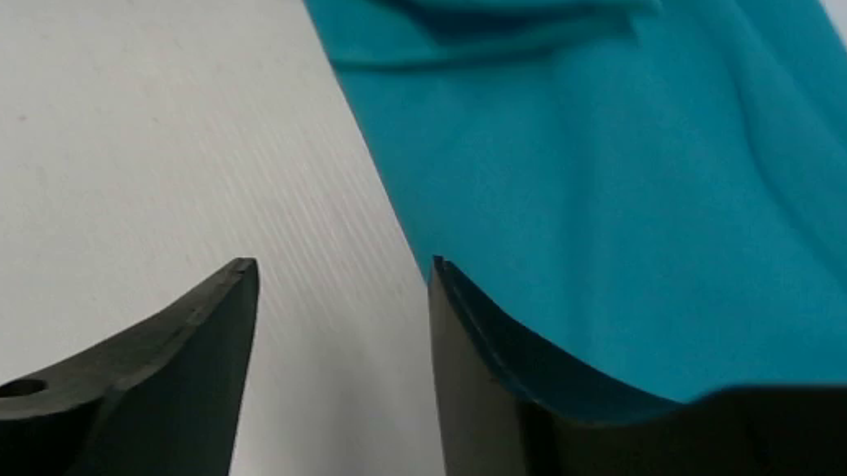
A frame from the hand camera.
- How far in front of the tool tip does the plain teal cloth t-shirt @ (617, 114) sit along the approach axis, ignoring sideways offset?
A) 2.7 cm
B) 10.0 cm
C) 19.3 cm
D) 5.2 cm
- B
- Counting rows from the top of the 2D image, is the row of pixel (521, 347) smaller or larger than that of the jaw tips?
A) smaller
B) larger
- B
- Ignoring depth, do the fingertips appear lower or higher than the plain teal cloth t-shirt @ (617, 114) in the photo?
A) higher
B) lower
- B
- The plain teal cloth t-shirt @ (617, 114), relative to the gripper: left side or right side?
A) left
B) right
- B
